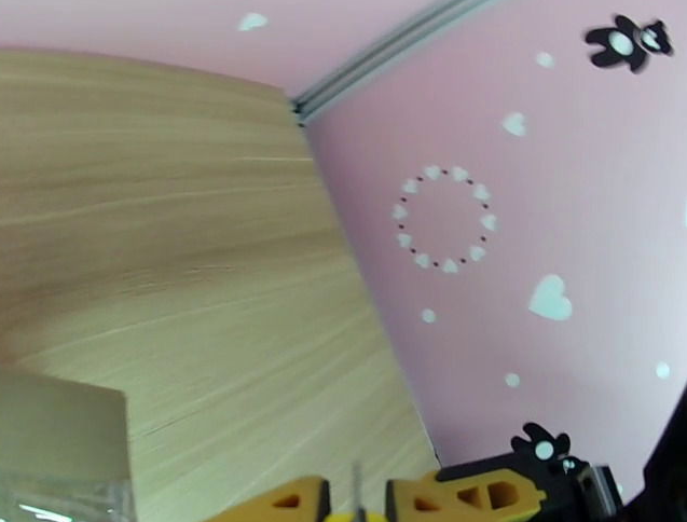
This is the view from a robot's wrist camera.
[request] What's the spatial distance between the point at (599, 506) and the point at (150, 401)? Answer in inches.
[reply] 14 in
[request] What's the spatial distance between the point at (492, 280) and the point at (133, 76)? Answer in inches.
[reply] 23 in
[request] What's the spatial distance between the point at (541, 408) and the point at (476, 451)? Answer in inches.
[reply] 6 in
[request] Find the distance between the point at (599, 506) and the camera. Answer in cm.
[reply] 12 cm
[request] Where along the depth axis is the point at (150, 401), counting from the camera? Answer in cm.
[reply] 36 cm
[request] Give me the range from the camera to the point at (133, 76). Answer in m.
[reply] 0.47 m
